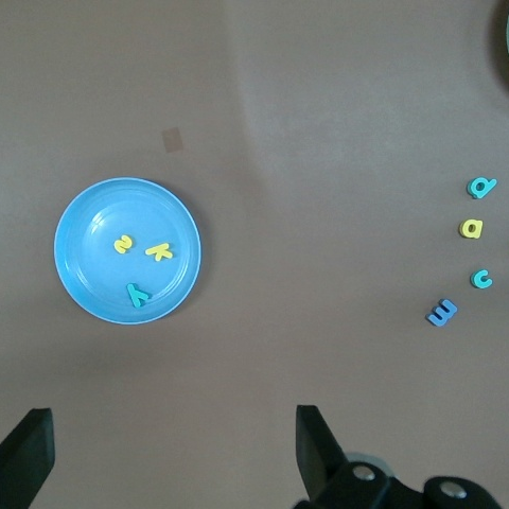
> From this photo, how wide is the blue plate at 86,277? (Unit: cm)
19.9
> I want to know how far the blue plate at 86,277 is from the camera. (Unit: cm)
57.2
